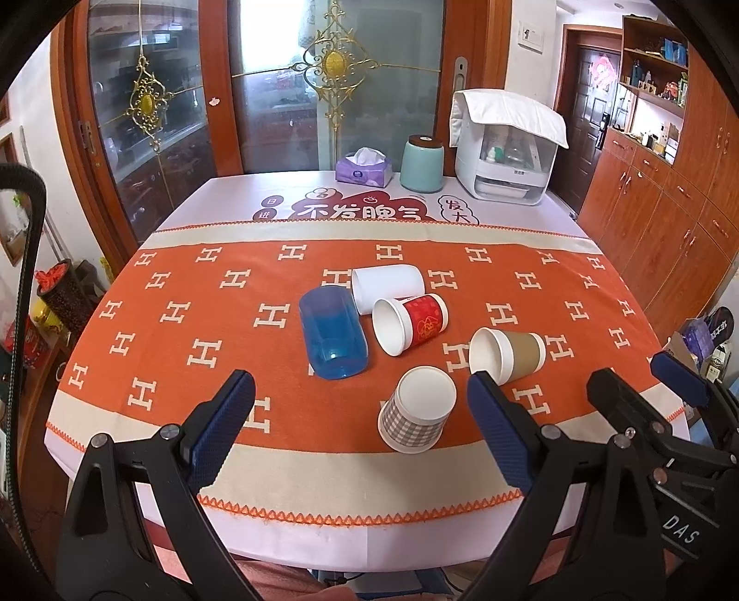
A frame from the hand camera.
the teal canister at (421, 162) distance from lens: 65.3 centimeters
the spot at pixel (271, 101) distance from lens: 67.8 centimeters
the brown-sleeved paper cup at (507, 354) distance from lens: 28.6 centimeters
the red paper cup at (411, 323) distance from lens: 32.5 centimeters
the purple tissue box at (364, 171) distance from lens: 70.0 centimeters
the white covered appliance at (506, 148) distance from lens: 60.9 centimeters
